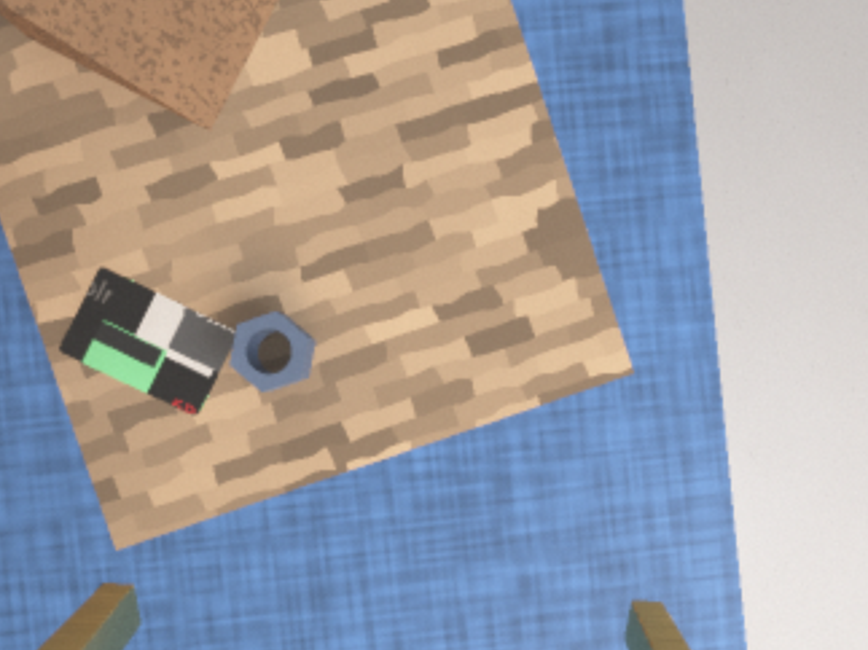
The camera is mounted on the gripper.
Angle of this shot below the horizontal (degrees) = 85
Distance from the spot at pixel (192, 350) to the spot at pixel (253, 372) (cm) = 4.7
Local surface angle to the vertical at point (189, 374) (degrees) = 90
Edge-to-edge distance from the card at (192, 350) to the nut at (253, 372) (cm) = 0.6
